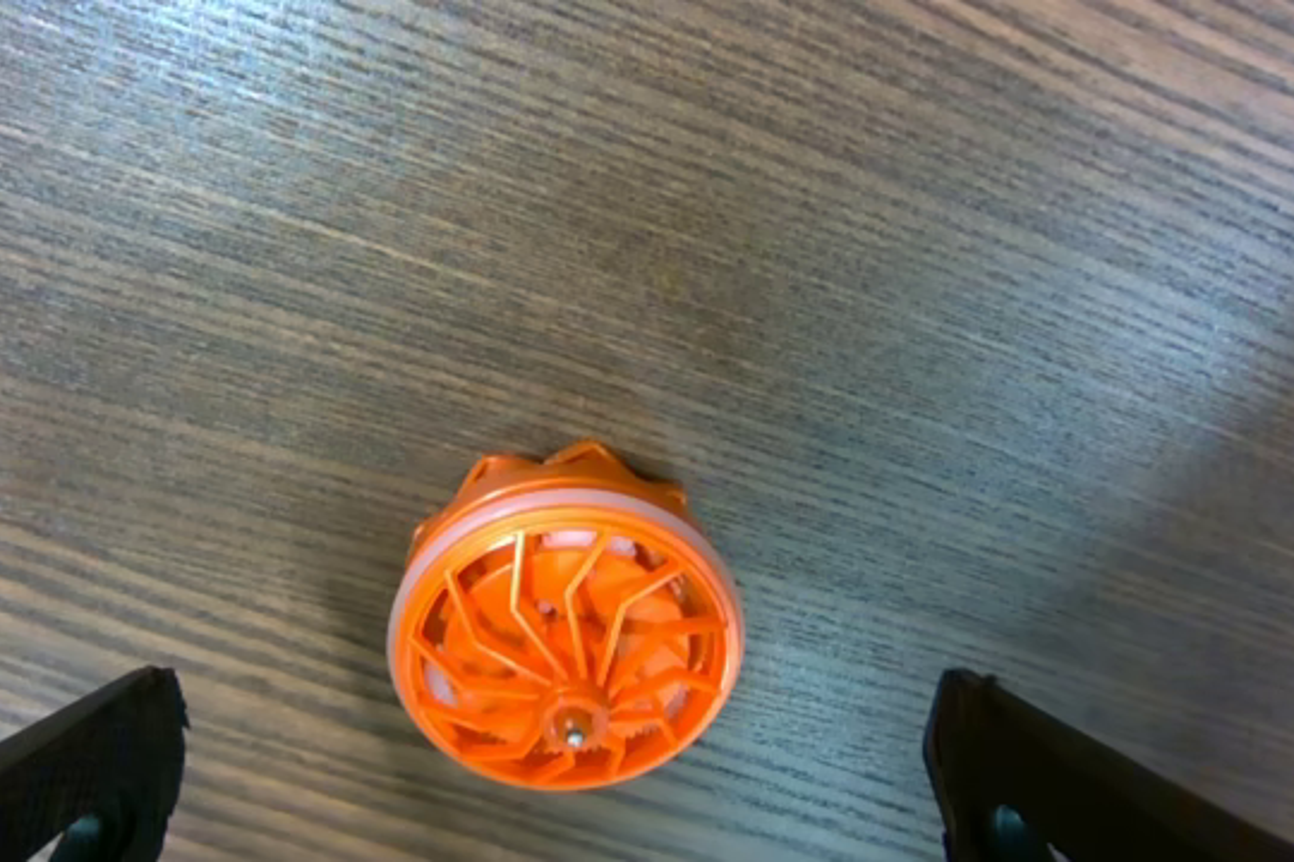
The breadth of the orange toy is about 4.9 cm.
